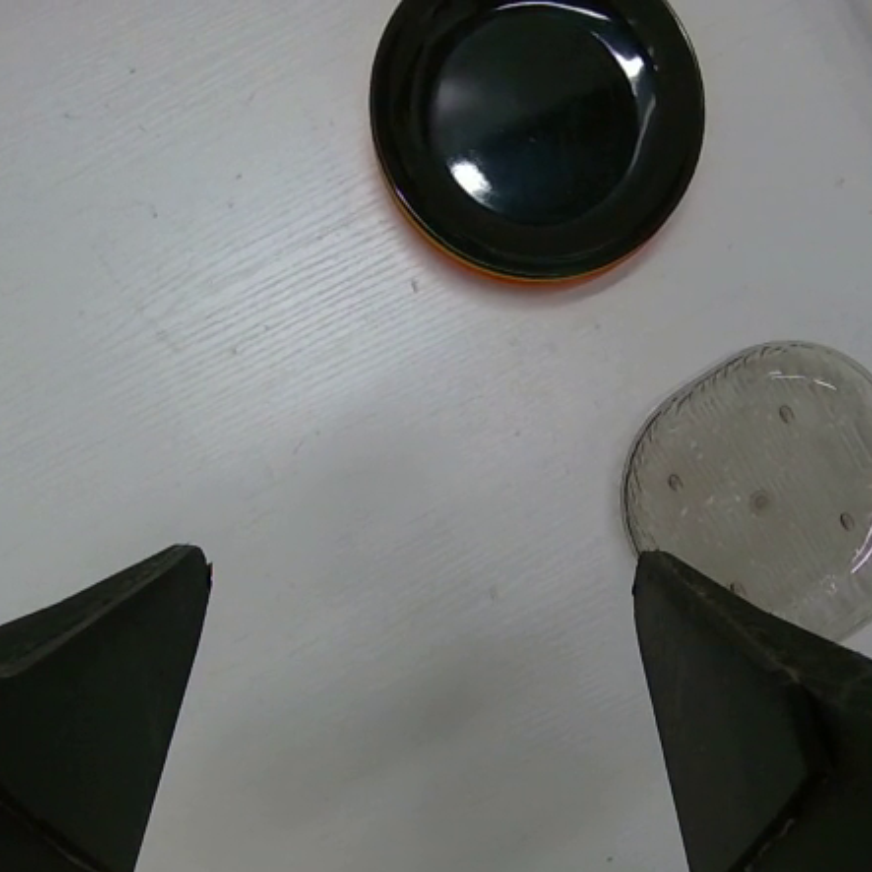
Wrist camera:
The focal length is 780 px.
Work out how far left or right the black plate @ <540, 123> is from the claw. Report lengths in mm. 48 mm to the right
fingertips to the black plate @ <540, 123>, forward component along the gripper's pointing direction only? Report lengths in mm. 269 mm
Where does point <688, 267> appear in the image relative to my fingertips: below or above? above
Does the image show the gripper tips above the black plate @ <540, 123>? no
